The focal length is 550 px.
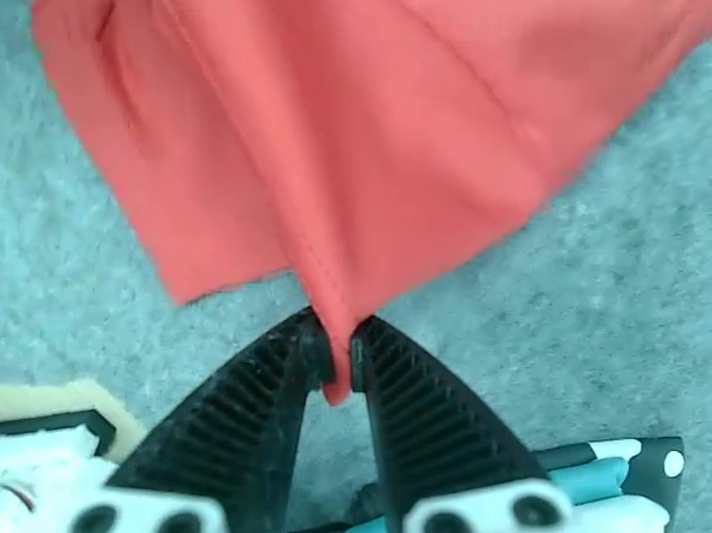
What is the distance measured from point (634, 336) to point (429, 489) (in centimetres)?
18.6

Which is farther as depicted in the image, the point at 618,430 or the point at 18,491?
the point at 618,430

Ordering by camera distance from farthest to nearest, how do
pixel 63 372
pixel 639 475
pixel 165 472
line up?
pixel 639 475 > pixel 63 372 > pixel 165 472

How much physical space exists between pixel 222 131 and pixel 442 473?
14.1 centimetres

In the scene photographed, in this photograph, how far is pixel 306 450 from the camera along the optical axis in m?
0.236

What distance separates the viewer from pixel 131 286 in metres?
0.206

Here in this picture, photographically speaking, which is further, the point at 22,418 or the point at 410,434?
the point at 22,418

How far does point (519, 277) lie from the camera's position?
0.723 ft

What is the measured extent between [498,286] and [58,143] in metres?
0.171

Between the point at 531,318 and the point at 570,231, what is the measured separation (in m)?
0.039

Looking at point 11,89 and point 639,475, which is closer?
point 11,89

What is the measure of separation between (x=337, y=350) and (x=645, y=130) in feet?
0.505

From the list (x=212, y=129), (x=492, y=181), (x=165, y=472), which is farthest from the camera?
(x=212, y=129)

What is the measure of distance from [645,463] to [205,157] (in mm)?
226

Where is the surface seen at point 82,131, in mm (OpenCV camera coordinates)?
(-93, -46, 186)

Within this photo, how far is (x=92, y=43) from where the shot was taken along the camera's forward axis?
6.97 inches

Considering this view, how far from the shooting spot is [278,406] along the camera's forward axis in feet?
0.335

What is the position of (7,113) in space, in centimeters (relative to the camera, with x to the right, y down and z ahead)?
(-11.7, -5.1, 18.3)

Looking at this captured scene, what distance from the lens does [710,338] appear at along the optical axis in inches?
9.41

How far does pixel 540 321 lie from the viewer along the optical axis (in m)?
0.228

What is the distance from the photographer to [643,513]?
0.716 ft

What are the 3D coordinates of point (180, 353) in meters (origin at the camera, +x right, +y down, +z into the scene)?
(-0.070, 0.034, 0.217)

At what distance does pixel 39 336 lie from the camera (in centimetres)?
20.8
